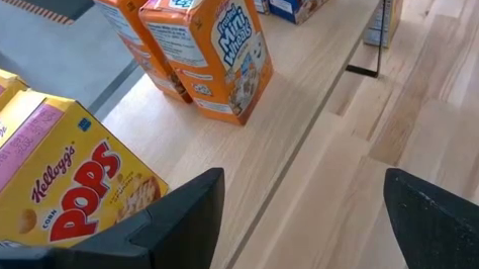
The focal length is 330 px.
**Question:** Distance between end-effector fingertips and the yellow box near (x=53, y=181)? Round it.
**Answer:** around 0.15 meters

